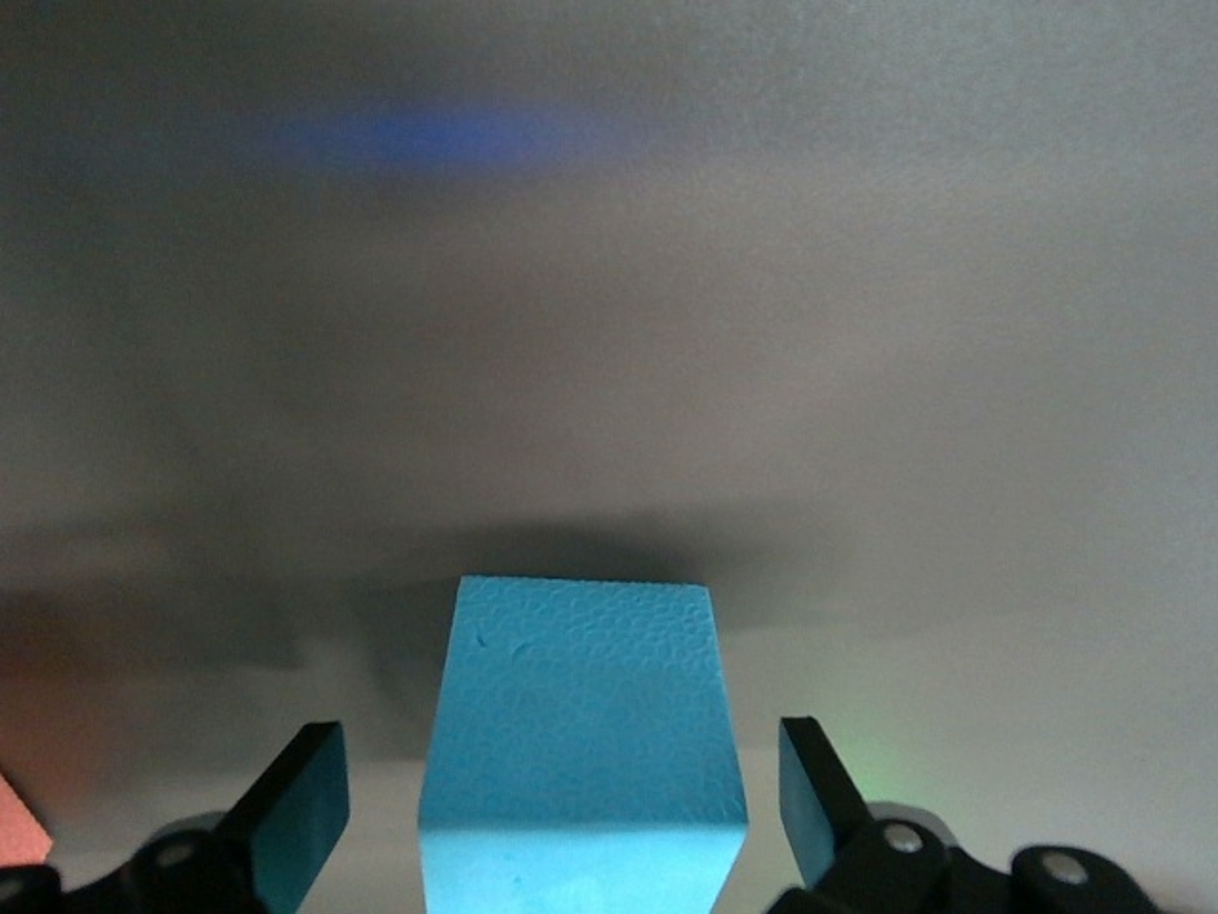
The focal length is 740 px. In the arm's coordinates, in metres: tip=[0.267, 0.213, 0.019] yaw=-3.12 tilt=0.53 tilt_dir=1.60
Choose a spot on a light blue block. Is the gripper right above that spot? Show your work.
Light blue block: pixel (585, 791)
Where the gripper would land: (564, 728)
Gap right in the picture ~ 0.005 m
Gap up in the picture ~ 0.023 m (measured in the arm's xy plane; from this camera angle, the point appears below the landing spot)
Picture right, in the arm's axes = (cos(yaw), sin(yaw)) = (cos(-3.12), sin(-3.12)) = (-1.000, -0.022)
Picture up, in the arm's axes = (-sin(yaw), cos(yaw)) = (0.022, -1.000)
Move = gap right * picture right + gap up * picture up = 0.005 * (-1.000, -0.022) + 0.023 * (0.022, -1.000) = (-0.004, -0.023) m
Goal = tip + move = (0.267, 0.213) + (-0.004, -0.023) = (0.263, 0.190) m
Distance to move = sqrt((-0.004)**2 + (-0.023)**2) = 0.023 m
Lined up (within 0.02 m)? 0.023 >= 0.02, so no
